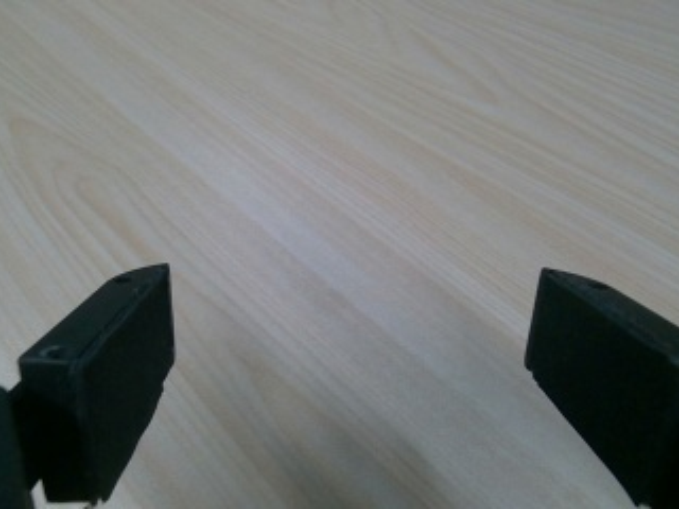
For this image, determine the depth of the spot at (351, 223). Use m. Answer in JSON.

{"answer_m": 0.181}

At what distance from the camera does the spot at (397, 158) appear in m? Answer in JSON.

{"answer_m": 0.203}

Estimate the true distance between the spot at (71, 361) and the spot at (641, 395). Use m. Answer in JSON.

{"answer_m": 0.086}

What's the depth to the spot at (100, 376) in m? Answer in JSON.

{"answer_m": 0.065}

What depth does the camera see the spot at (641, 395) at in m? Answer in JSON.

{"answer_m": 0.076}

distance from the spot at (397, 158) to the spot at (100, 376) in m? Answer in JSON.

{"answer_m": 0.161}

